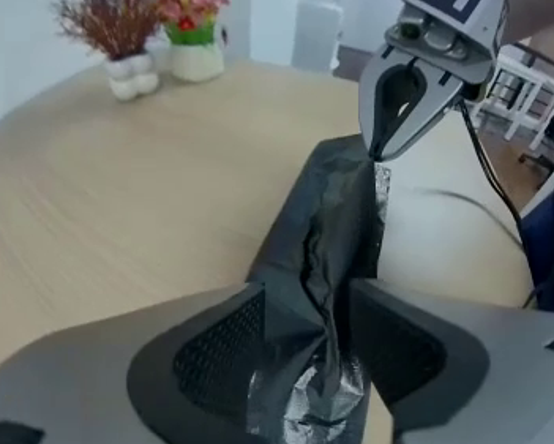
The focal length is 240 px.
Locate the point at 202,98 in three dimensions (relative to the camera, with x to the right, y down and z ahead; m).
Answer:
(-0.145, -0.226, 0.402)

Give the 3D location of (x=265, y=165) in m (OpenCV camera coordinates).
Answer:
(-0.015, -0.074, 0.306)

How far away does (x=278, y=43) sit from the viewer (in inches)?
38.65

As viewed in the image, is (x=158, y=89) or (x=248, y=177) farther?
(x=158, y=89)

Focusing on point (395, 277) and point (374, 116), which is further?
point (395, 277)

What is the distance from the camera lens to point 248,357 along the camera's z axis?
9.6 centimetres

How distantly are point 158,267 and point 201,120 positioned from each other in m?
0.250

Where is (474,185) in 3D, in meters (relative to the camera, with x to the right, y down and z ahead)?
(0.299, -0.042, 0.291)

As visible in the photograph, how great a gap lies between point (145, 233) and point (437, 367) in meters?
0.264

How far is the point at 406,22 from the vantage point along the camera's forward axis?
136 millimetres

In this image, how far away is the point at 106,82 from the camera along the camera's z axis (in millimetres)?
445

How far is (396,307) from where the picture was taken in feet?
0.239

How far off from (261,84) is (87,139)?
0.345 m

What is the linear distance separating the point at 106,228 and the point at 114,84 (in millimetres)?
305

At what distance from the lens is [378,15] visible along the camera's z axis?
2.639 meters

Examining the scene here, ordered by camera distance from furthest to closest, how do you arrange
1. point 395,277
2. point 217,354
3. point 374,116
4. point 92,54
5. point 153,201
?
point 92,54, point 153,201, point 395,277, point 374,116, point 217,354

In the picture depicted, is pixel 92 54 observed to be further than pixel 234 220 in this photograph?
Yes

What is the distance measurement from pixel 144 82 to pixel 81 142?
16.5 centimetres

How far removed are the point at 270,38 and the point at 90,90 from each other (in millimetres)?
838

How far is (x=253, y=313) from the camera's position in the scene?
99 millimetres

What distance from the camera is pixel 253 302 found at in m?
0.099

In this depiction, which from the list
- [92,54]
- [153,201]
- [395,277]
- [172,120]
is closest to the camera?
[395,277]

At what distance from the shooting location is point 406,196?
27.9 centimetres
